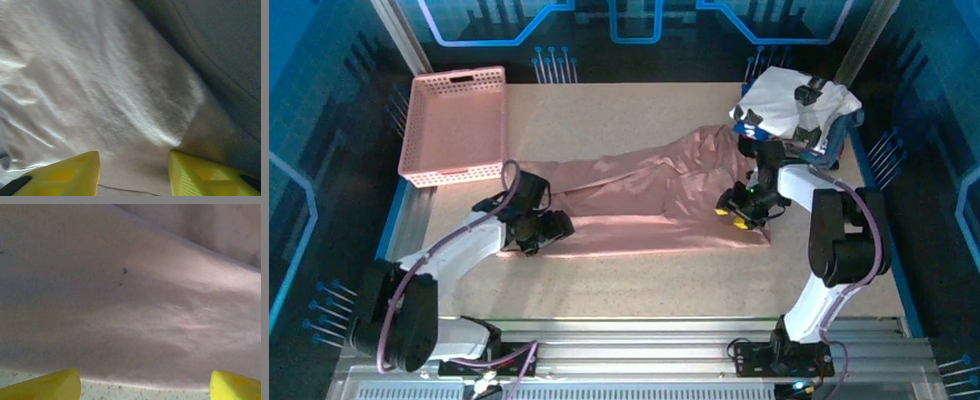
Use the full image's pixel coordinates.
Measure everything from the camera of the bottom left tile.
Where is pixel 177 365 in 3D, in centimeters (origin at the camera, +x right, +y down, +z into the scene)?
(3.4, 4.7, 15.3)

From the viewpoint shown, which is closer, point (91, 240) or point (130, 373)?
point (91, 240)

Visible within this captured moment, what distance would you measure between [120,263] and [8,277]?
0.192 feet

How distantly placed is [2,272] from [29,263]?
13 millimetres

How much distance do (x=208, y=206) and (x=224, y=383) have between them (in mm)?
106

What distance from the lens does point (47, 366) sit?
12.6 cm

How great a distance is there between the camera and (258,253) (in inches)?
5.89

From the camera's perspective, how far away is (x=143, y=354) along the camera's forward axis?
143mm

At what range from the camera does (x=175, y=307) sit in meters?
0.14

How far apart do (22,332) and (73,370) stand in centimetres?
4.8

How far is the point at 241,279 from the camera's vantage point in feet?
0.49

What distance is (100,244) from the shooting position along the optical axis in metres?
0.12

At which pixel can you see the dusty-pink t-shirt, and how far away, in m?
(147,293), 0.133 m

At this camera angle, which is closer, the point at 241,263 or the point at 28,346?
the point at 28,346

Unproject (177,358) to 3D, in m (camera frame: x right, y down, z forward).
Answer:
(0.035, 0.041, 0.152)

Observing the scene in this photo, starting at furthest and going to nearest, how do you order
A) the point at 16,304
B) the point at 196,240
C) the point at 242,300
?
the point at 242,300 > the point at 196,240 > the point at 16,304

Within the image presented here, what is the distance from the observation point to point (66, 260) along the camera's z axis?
115mm

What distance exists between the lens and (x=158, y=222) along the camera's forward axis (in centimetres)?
12.3
